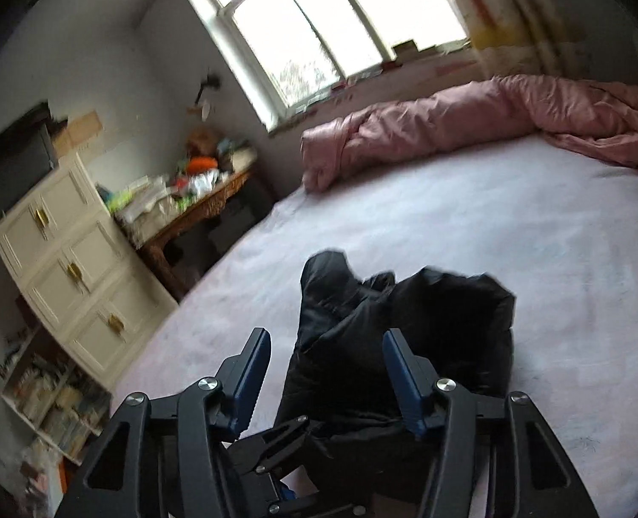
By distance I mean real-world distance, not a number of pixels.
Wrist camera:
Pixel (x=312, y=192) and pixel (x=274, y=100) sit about 87 cm from each other.
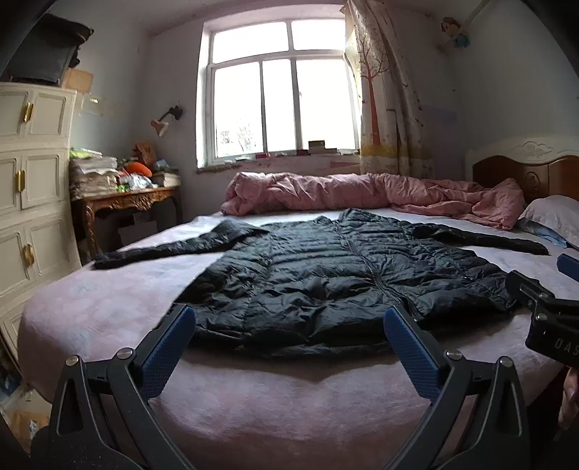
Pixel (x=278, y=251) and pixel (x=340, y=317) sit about 28 cm from each other.
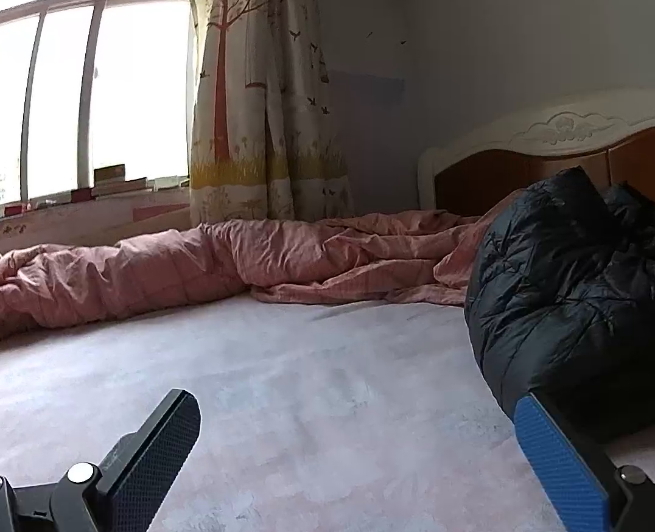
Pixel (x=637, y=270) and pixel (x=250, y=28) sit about 132 cm from each other.
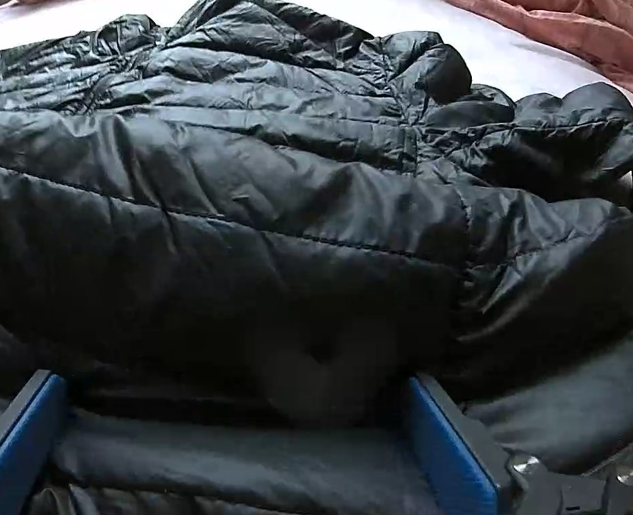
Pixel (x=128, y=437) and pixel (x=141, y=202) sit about 6 cm from each other.
